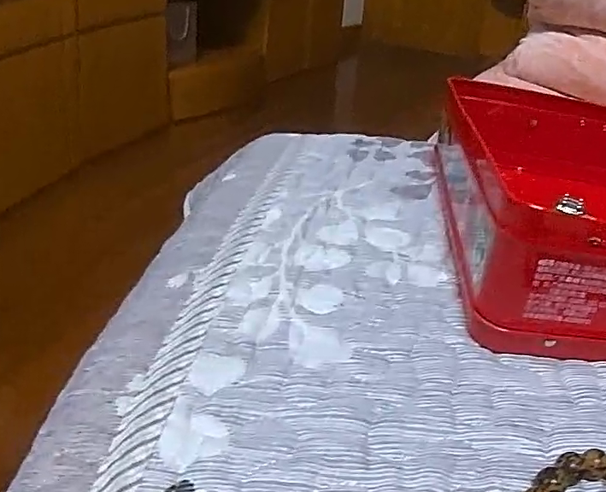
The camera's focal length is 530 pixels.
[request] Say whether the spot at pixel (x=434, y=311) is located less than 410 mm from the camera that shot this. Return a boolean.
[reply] True
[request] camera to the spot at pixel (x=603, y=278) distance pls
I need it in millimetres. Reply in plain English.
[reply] The spot at pixel (x=603, y=278) lies at roughly 182 mm from the camera.
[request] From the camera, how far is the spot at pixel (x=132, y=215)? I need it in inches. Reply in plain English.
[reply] In this image, the depth of the spot at pixel (x=132, y=215) is roughly 53.2 in.
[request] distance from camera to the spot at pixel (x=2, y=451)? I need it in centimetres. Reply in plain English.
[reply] In camera coordinates, the spot at pixel (x=2, y=451) has a depth of 73.7 cm.
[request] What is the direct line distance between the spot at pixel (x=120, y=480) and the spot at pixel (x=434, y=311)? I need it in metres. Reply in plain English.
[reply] The estimated distance from the spot at pixel (x=434, y=311) to the spot at pixel (x=120, y=480) is 0.153 m.
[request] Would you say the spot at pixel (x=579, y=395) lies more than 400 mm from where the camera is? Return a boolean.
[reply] False
